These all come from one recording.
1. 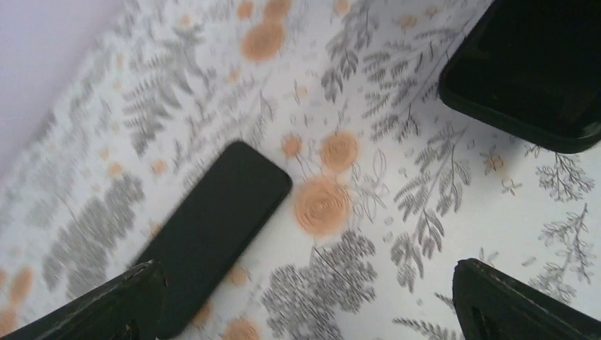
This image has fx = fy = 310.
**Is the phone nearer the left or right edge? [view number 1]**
left

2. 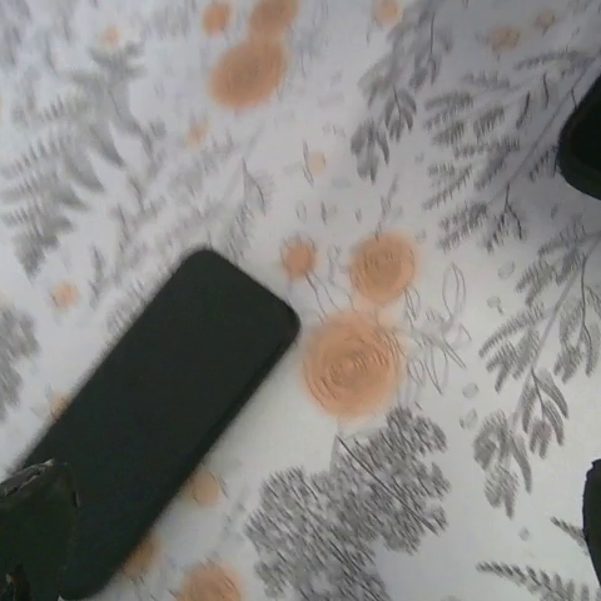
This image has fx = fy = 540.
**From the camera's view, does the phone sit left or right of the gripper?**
left

